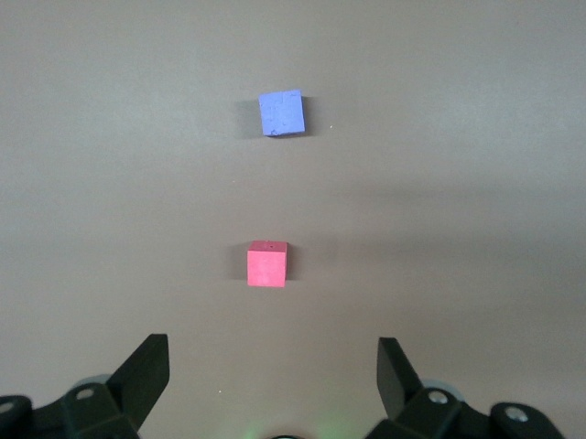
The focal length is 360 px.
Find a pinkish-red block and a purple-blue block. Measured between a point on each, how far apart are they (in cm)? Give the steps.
Pinkish-red block: at (267, 255), depth ≈ 56.3 cm
Purple-blue block: at (281, 107), depth ≈ 51.3 cm
Offset in the image plane ≈ 22.0 cm
Depth offset = 56.3 - 51.3 = 5.0 cm
Distance = √(offset in the image plane² + depth offset²) = √(22.0² + 5.0²) = 22.6 cm
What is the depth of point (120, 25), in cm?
54.6
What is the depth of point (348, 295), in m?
0.634
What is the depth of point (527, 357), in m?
0.654
